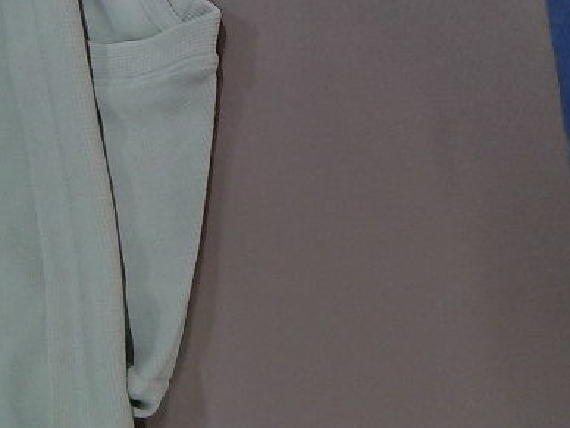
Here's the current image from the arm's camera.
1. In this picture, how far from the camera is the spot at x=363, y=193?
Estimated at 28.8 cm.
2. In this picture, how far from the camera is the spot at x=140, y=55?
Estimated at 32.0 cm.
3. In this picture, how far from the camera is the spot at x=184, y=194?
Estimated at 31.4 cm.
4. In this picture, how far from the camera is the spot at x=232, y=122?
Estimated at 31.0 cm.
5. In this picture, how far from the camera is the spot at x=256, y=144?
Estimated at 30.6 cm.
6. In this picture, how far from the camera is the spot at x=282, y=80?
Estimated at 30.1 cm.
